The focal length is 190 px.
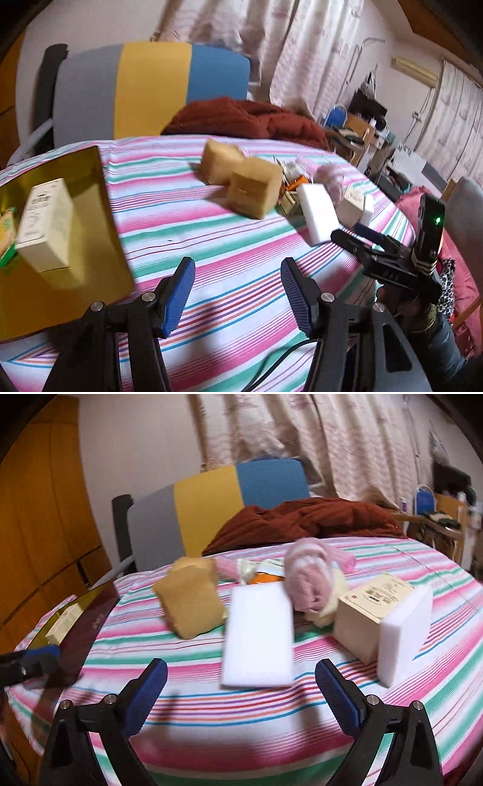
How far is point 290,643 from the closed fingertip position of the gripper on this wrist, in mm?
43

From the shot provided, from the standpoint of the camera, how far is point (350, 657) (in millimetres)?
149

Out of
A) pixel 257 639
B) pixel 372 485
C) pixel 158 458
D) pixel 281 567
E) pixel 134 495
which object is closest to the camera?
pixel 257 639

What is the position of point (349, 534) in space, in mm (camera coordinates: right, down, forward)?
(319, -208, 450)

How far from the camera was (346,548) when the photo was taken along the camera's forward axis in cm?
36.9

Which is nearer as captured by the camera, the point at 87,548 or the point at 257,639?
the point at 257,639

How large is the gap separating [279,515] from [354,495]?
829 mm

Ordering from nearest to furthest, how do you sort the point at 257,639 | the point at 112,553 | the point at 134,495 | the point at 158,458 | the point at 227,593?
1. the point at 257,639
2. the point at 227,593
3. the point at 158,458
4. the point at 134,495
5. the point at 112,553

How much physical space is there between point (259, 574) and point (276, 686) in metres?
0.125

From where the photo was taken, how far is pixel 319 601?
14.9cm

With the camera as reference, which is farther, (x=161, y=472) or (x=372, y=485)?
(x=161, y=472)

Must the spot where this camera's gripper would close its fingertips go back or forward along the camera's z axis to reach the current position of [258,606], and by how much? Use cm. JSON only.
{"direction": "forward", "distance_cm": 3.9}

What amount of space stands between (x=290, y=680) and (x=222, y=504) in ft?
3.196

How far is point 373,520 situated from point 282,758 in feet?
2.018

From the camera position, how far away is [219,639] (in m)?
0.214

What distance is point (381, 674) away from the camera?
0.113m

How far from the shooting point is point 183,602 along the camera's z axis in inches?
8.10

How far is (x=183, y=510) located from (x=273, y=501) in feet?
1.629

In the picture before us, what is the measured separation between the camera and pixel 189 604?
0.684ft

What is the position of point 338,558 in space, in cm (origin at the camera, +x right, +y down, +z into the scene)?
(16.7, -8.1, 28.0)

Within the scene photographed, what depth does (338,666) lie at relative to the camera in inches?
5.65

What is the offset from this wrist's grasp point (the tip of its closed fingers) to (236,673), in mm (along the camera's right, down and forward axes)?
(-4, 18, 14)

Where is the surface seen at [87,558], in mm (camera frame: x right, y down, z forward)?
(-1217, -374, 1062)

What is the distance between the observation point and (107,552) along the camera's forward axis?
130.7cm

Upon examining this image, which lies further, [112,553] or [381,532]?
[112,553]

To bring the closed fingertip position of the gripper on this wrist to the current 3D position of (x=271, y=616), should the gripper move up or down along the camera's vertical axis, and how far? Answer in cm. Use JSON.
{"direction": "up", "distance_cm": 2.7}

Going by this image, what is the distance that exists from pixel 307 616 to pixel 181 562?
0.225 meters
